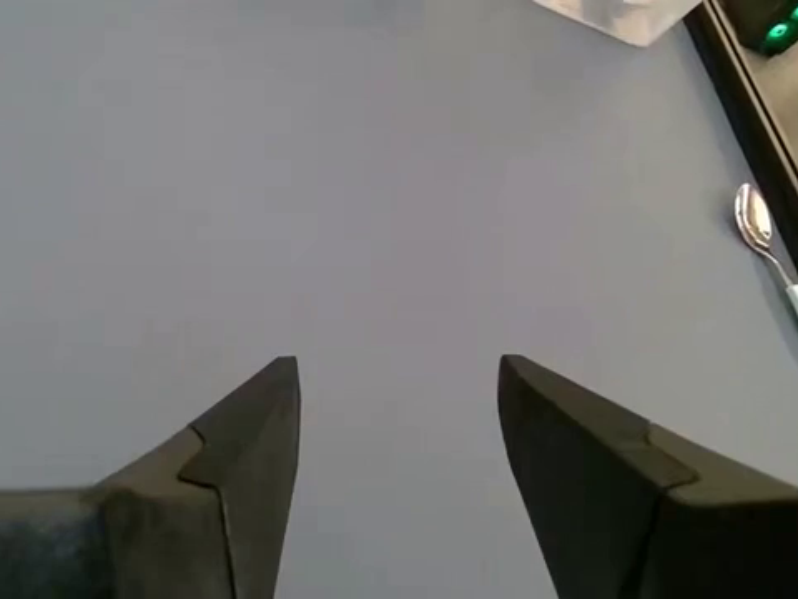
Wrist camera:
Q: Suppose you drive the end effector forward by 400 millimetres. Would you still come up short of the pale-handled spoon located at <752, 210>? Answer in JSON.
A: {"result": false}
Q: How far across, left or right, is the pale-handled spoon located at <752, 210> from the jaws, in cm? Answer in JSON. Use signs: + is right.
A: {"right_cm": 24.6}
